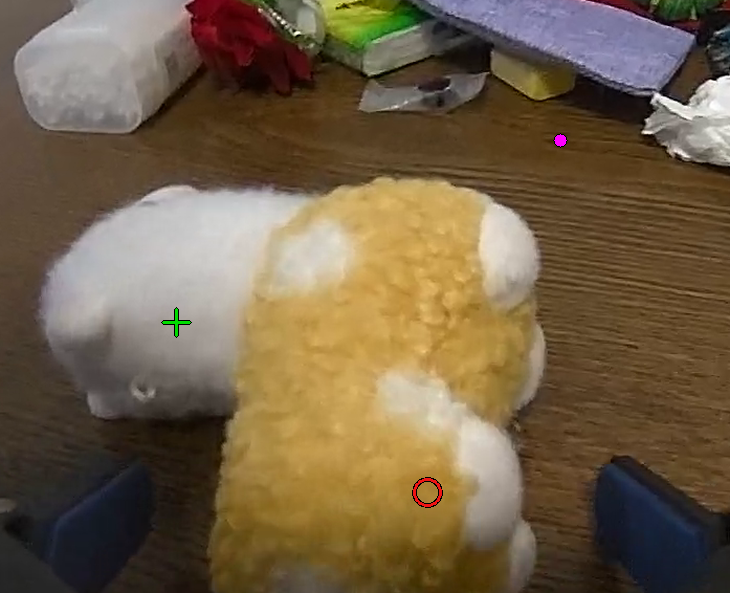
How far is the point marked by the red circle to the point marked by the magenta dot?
approx 195 mm
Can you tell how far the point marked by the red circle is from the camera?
It's about 115 mm away.
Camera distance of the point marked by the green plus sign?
It's about 160 mm away.
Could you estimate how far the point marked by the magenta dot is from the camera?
Depth: 278 mm.
